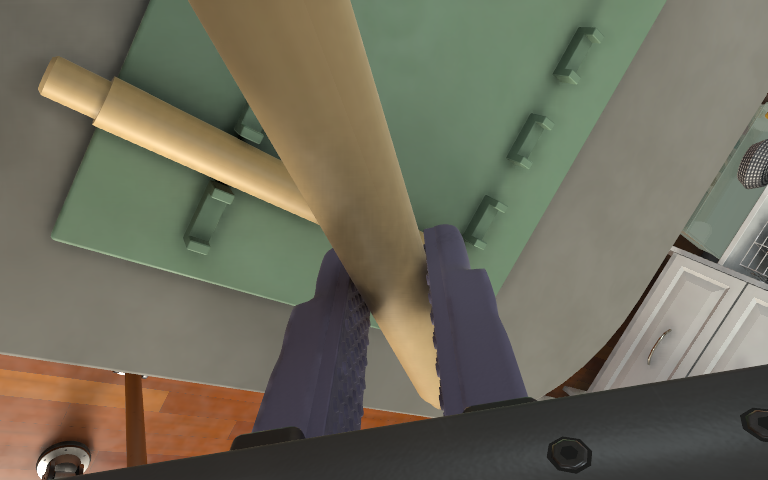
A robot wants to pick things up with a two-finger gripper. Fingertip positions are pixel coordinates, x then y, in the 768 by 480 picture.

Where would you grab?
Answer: [[509, 128], [540, 150]]

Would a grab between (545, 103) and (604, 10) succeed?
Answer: Yes

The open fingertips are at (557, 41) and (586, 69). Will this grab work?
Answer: Yes

